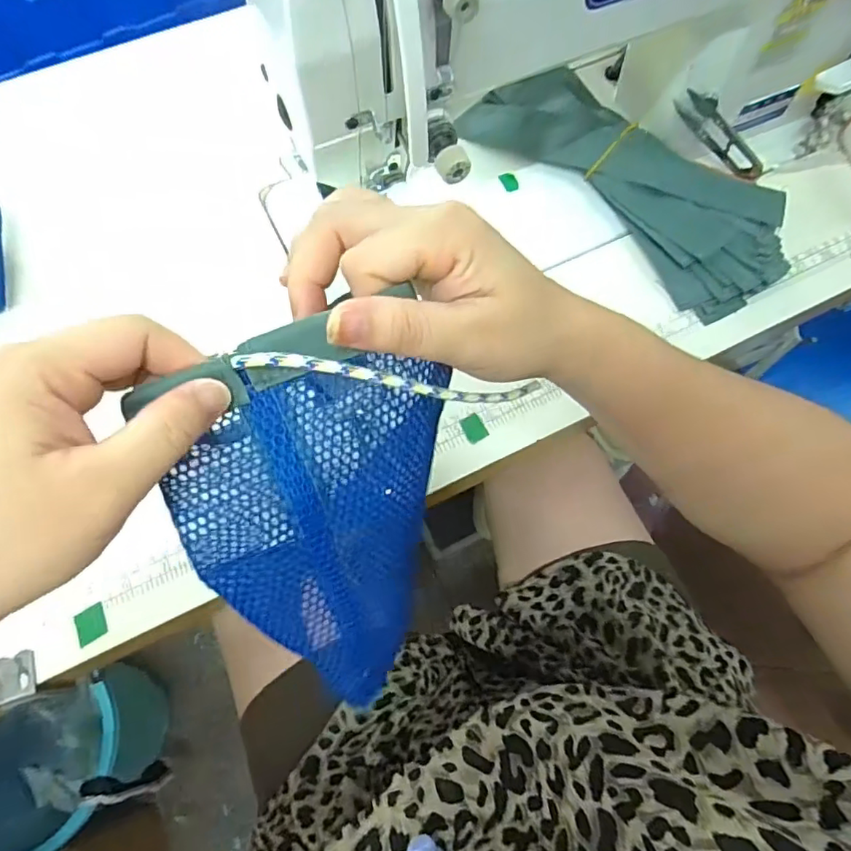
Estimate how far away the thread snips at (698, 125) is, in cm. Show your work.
Edge pixels: (686, 90), (752, 180)
True size ≈ 9.1 cm
Size in pixels = √((752 − 686)² + (180 − 90)²) = 112 px
Focal length ≈ 570 px
Depth = focal length × true size ÷ size in pixels = 570 × 9.1 ÷ 112 = 46.3 cm
